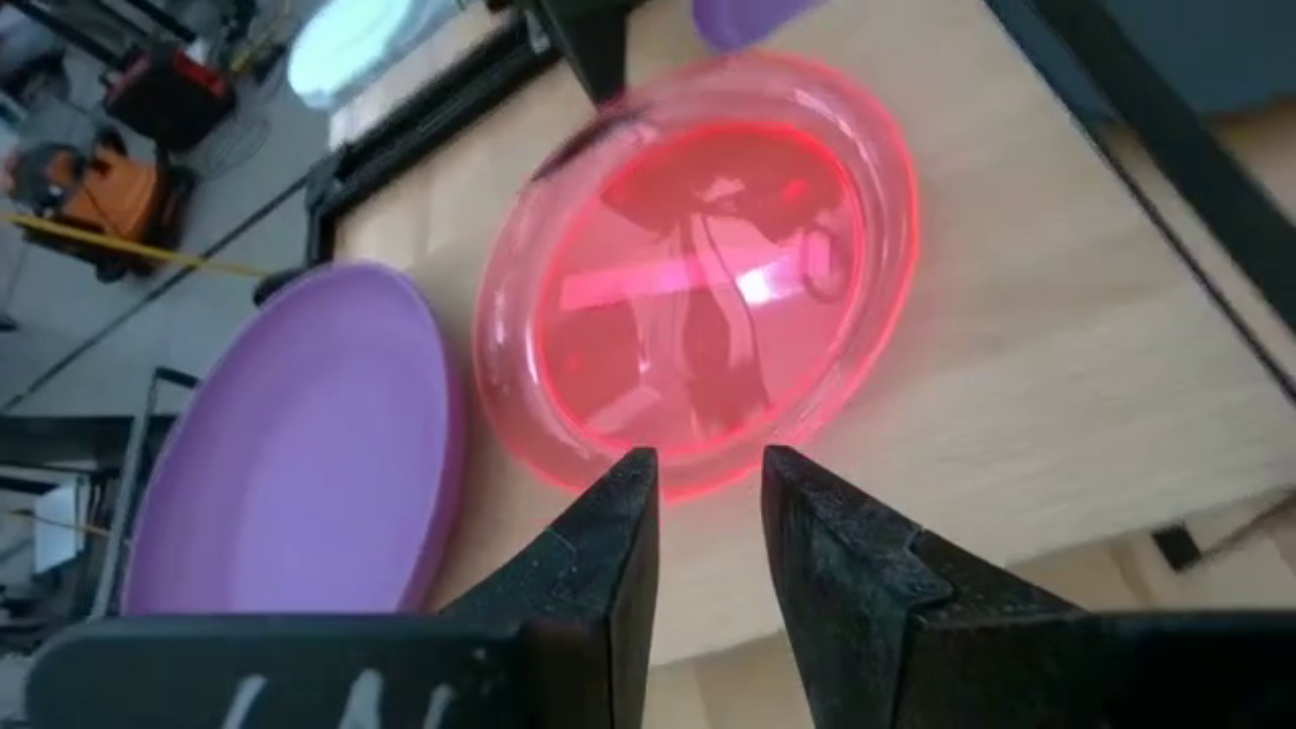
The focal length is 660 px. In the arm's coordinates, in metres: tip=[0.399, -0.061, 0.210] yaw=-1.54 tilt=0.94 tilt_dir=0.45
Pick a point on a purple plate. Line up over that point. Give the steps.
Purple plate: pixel (298, 509)
Where the gripper would land: (834, 561)
Offset right in the image ≈ -0.230 m
Offset up in the image ≈ 0.044 m
Image right, in the arm's axes = (cos(yaw), sin(yaw)) = (cos(-1.54), sin(-1.54)) = (0.031, -1.000)
Image up, in the arm's axes = (-sin(yaw), cos(yaw)) = (1.000, 0.031)
Move = offset right * image right + offset up * image up = -0.230 * (0.031, -1.000) + 0.044 * (1.000, 0.031) = (0.037, 0.231) m
Goal = tip + move = (0.399, -0.061) + (0.037, 0.231) = (0.436, 0.170) m
Length of the move = sqrt(0.037^2 + 0.231^2) = 0.234 m
Lined up before moving (within 0.02 m)? 0.234 >= 0.02, so no
